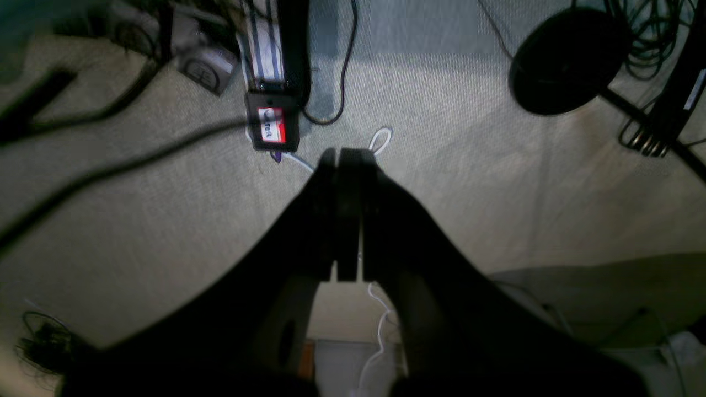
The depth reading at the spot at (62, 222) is 0.558 m.
